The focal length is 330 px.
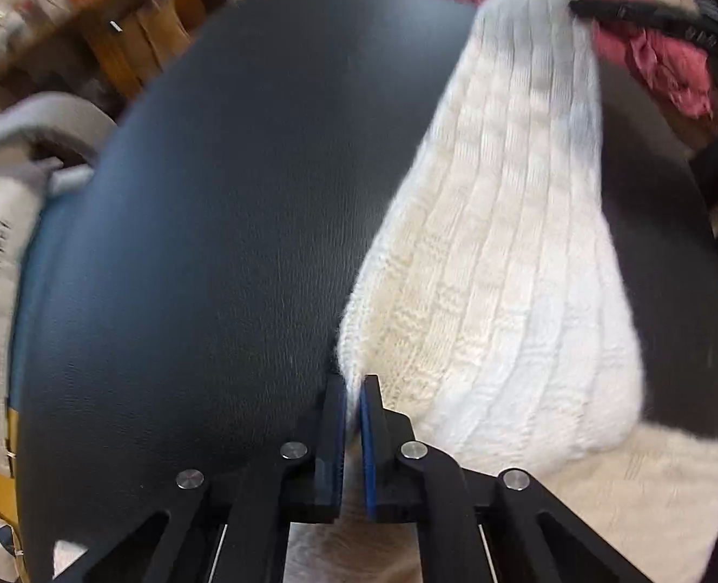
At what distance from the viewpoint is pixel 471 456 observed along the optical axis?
0.384ft

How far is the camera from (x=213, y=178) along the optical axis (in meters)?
0.172

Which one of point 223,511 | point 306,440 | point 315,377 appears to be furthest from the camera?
point 315,377

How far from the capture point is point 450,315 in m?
0.142

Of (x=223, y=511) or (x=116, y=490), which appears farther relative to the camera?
(x=116, y=490)

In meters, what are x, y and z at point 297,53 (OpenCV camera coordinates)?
(-0.047, -0.186, 0.208)

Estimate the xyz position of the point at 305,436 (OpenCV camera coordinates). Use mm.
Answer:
(-14, 39, 82)

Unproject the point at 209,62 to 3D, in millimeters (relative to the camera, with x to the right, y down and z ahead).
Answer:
(-124, -194, 209)

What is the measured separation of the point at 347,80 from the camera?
196 mm

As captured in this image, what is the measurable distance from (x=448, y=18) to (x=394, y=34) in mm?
78

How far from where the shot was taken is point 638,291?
149mm

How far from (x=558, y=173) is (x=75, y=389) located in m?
0.328

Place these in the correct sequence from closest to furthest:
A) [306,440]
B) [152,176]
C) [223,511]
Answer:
1. [223,511]
2. [306,440]
3. [152,176]

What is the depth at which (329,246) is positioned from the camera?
16.0cm

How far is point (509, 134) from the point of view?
0.183 m

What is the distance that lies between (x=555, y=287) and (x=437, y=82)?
16.1cm

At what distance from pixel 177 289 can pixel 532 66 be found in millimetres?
313

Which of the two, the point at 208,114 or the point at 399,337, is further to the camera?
the point at 208,114

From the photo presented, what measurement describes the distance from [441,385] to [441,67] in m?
0.223

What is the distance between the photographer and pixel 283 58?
20.6cm

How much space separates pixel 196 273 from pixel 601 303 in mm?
217

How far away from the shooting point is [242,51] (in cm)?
21.2

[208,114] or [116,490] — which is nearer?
[116,490]
